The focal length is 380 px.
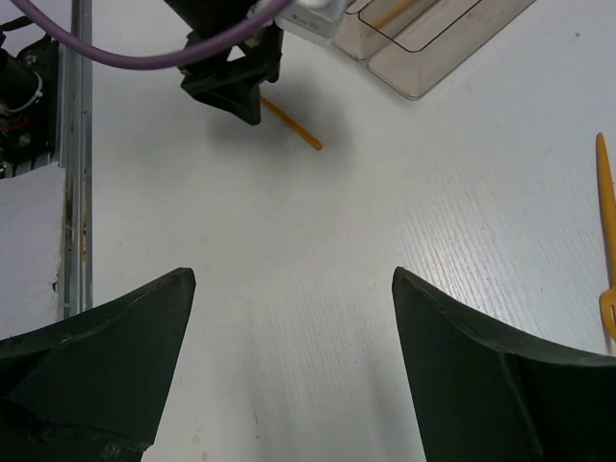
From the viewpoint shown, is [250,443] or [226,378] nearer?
[250,443]

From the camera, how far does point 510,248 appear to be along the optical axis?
0.297 metres

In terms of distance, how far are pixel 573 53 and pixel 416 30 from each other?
148 millimetres

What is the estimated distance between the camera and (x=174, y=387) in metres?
0.331

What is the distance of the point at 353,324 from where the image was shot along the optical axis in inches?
12.18

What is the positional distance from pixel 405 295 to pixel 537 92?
0.307 meters

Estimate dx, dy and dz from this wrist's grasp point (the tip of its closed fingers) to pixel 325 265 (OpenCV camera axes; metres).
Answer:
(0.022, 0.008, 0.184)

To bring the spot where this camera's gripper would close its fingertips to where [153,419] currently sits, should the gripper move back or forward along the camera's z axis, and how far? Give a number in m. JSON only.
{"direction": "back", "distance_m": 0.037}

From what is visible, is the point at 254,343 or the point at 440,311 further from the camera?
the point at 254,343

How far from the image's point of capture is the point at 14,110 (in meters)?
0.496

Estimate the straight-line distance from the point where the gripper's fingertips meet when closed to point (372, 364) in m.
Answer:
0.177

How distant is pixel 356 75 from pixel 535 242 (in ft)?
0.786

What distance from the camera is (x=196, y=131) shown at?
42.9 centimetres

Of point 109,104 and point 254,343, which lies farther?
point 109,104

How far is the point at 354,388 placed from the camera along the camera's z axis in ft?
0.960

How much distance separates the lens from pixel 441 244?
0.313 m

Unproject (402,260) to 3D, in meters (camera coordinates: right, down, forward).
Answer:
(0.079, 0.020, 0.317)

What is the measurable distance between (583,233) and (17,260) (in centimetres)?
56.4

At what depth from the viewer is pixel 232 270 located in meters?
0.356

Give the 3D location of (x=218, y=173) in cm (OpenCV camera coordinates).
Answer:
(-9.6, -6.7, 40.0)

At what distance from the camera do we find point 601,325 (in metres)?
0.264

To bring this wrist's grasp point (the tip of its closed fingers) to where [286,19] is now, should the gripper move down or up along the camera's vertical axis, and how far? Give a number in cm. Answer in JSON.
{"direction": "up", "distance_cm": 15.9}

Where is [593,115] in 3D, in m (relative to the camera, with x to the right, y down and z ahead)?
(0.241, -0.102, 0.315)

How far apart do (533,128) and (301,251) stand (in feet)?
0.756

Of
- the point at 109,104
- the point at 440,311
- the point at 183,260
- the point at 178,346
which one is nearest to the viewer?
the point at 440,311

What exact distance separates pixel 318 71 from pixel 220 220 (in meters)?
0.195

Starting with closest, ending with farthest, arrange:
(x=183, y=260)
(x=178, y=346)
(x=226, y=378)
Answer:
1. (x=178, y=346)
2. (x=226, y=378)
3. (x=183, y=260)
